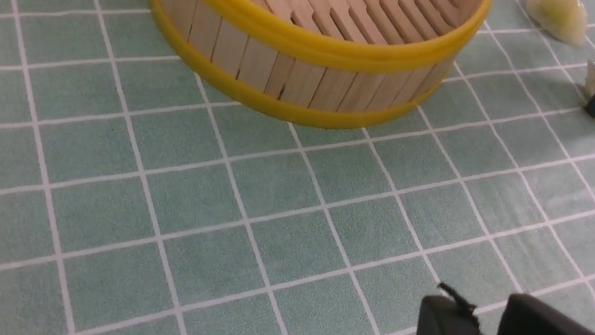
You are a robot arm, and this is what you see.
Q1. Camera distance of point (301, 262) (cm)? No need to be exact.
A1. That's 30 centimeters.

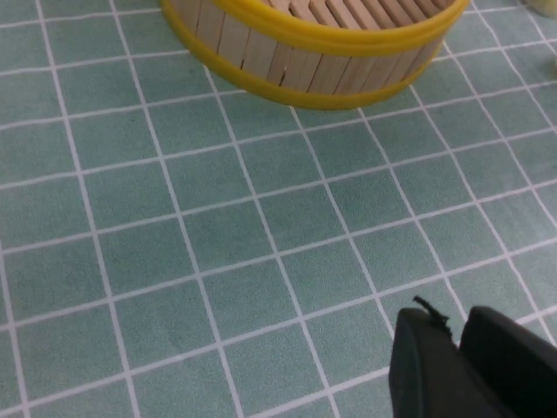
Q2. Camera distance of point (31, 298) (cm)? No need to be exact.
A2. That's 26 centimeters.

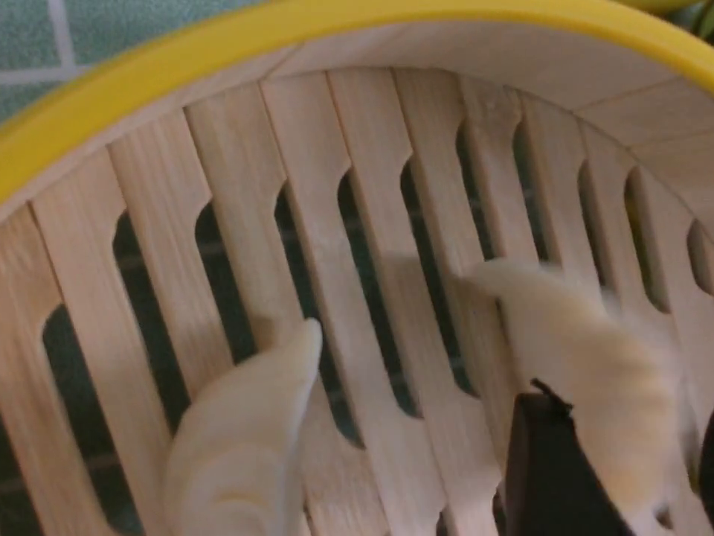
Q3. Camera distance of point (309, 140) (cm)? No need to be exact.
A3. That's 13 centimeters.

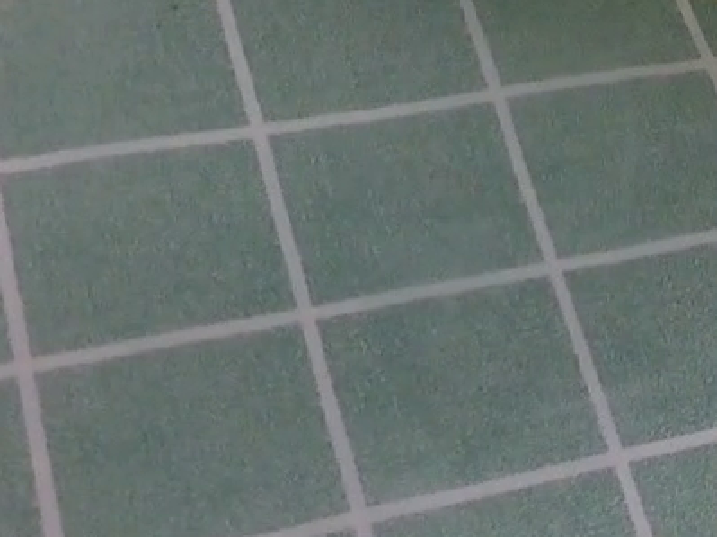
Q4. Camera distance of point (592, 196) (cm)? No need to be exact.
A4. That's 31 centimeters.

